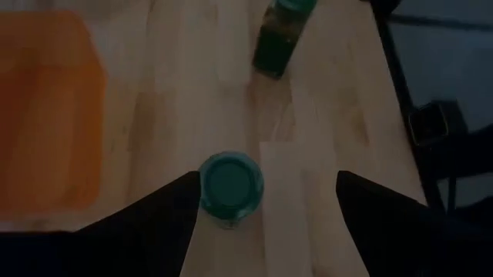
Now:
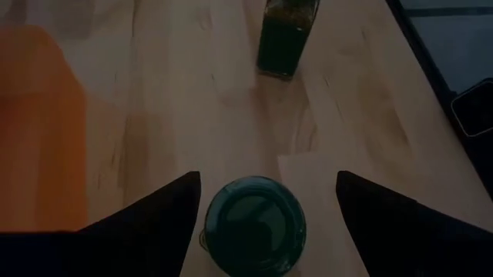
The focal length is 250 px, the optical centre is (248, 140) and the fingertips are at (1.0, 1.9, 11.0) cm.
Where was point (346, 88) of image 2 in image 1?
[325, 92]
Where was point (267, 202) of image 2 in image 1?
[239, 170]
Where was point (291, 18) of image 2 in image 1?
[282, 31]
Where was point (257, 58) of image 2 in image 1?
[253, 58]
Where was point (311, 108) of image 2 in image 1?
[293, 105]
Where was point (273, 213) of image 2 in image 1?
[242, 178]
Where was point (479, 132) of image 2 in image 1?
[424, 143]
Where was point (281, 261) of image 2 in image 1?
[244, 208]
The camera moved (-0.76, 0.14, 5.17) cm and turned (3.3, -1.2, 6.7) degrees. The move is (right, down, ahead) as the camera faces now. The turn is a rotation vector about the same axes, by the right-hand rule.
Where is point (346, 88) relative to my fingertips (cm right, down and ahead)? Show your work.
Match in image 1: (325, 92)
Lens distortion: small
With the camera's turn undone = (325, 92) rotated by (-3.3, 1.2, -6.7) degrees = (325, 98)
Parallax in x = 325 - 346 = -21 px
Pixels from centre = 325 - 248 = 77 px
Depth = (focal length · move right - pixels from centre · move ahead) / parallax = (250 · (-0.76) - 77 · 5.17) / (-21) = (-190 - 398.09) / (-21) = -588.09 / (-21) = 28.0 cm
Right of the camera = (x - centre x) · depth / focal length = (346 - 248) · 28.0 / 250 = 11.0 cm
Down from the camera = (y - centre y) · depth / focal length = (88 - 140) · 28.0 / 250 = -5.8 cm
Offset = (right, down, depth) - fingertips = (11.0, -5.8, 28.0) - (1.0, 1.9, 11.0) = (10.0, -7.7, 17.0) cm
If I closed now, would that point be between the fingertips? no
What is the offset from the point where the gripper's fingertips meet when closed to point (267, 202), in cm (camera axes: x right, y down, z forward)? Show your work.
Match in image 1: (239, 170)
Lens distortion: small
With the camera's turn undone = (239, 170) rotated by (-3.3, 1.2, -6.7) degrees = (249, 185)
Parallax in x = 249 - 267 = -18 px
Pixels from centre = 249 - 248 = 1 px
Depth = (focal length · move right - pixels from centre · move ahead) / parallax = (250 · (-0.76) - 1 · 5.17) / (-18) = (-190 - 5.17) / (-18) = -195.17 / (-18) = 10.8 cm
Right of the camera = (x - centre x) · depth / focal length = (267 - 248) · 10.8 / 250 = 0.8 cm
Down from the camera = (y - centre y) · depth / focal length = (202 - 140) · 10.8 / 250 = 2.7 cm
Offset = (right, down, depth) - fingertips = (0.8, 2.7, 10.8) - (1.0, 1.9, 11.0) = (-0.2, 0.8, -0.2) cm
If I closed now, would that point be between the fingertips? yes
